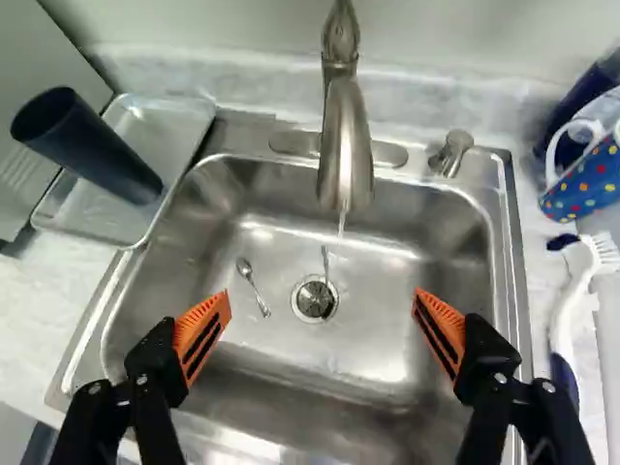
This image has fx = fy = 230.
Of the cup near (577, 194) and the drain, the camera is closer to the cup.
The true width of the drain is 4.3 inches.
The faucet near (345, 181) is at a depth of 7.4 inches.
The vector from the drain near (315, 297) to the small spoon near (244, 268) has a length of 7.4 inches.
